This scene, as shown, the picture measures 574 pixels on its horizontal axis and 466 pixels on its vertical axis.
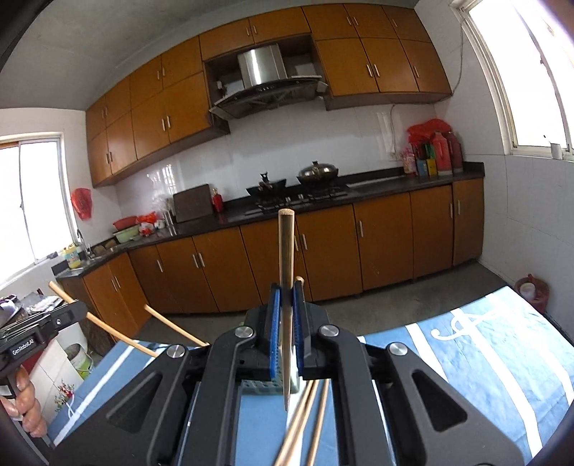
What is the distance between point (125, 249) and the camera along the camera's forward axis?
162.1cm

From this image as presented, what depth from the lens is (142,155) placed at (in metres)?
1.60

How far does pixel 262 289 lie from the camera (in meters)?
1.61

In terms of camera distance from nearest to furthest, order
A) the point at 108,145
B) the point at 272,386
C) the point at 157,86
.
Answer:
1. the point at 272,386
2. the point at 157,86
3. the point at 108,145

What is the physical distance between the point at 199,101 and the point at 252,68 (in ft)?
1.64

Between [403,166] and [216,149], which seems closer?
[403,166]

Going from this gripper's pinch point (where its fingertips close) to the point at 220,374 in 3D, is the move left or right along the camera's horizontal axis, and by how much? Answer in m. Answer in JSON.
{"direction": "left", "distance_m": 0.021}

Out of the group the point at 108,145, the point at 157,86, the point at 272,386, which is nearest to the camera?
the point at 272,386

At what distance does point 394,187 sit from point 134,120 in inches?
89.95

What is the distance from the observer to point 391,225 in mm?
1388

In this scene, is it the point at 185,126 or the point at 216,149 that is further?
the point at 216,149

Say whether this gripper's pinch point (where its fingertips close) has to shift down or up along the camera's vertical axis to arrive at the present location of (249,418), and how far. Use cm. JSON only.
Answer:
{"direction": "down", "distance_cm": 29.6}

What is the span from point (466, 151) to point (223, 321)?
2532 millimetres

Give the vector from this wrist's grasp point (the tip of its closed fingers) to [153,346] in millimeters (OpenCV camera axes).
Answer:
(-397, 303, 378)

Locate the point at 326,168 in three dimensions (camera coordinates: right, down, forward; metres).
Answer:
(0.286, -0.461, 1.529)

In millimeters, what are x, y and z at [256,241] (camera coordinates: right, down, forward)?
(-203, 55, 1495)

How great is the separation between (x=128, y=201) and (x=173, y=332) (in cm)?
164.4

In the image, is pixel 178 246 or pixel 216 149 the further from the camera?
pixel 216 149

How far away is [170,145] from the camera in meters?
1.59

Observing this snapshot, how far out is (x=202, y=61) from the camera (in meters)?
1.33

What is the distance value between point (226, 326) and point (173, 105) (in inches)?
73.36

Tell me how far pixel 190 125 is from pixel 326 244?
1.39 m

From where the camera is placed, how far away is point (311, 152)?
1.85m

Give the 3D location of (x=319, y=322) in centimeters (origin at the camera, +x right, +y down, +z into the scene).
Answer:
(1.4, 3.7, 8.6)

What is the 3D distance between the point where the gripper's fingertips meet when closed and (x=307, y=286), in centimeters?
149.4

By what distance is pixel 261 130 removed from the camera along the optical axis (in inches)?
72.19

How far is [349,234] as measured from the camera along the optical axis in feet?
4.71
